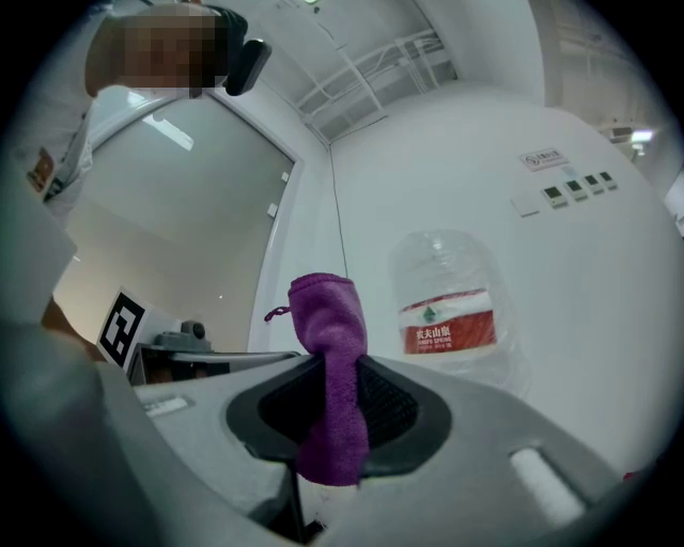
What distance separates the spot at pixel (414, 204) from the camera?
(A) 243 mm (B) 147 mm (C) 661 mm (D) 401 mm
C
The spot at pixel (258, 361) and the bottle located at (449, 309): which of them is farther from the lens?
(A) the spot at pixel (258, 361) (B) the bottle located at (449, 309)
B
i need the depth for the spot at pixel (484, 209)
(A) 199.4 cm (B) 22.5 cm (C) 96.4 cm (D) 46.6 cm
D
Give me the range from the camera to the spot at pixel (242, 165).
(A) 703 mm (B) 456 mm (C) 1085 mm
A
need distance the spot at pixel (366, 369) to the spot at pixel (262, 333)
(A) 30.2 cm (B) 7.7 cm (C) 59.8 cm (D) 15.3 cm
C
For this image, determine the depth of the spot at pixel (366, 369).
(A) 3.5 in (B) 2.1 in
A
